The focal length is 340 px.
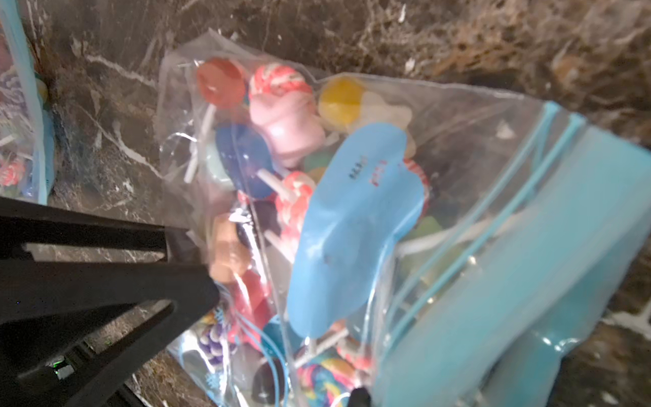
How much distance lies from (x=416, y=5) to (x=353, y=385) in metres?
0.102

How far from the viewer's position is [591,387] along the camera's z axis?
0.261ft

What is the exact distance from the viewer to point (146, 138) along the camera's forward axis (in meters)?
0.205

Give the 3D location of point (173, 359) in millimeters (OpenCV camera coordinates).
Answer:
(-95, 93, 232)

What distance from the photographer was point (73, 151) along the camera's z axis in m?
0.276

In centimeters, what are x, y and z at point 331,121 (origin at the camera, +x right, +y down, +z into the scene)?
(0.3, -2.2, 9.8)

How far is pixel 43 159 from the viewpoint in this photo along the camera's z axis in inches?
9.94

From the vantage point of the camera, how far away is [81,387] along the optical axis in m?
0.119

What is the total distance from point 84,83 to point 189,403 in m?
0.202

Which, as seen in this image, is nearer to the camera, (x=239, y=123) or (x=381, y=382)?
(x=381, y=382)

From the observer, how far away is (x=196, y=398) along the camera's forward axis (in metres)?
0.222

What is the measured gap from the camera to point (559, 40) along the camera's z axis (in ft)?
0.243

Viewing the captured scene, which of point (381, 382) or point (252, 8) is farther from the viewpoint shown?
point (252, 8)

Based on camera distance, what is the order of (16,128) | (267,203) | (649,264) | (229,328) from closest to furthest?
(649,264)
(267,203)
(229,328)
(16,128)

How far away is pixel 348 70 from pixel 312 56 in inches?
0.64

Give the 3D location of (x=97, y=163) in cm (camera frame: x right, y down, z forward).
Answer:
(-15.0, -2.5, 25.4)

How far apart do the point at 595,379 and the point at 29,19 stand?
15.29 inches

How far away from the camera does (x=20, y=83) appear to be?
0.259 m

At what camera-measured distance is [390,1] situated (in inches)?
3.95

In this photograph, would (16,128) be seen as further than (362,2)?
Yes

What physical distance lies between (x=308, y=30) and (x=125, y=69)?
135mm

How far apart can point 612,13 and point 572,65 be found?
0.012 meters

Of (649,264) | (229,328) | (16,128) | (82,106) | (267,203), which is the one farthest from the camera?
(16,128)
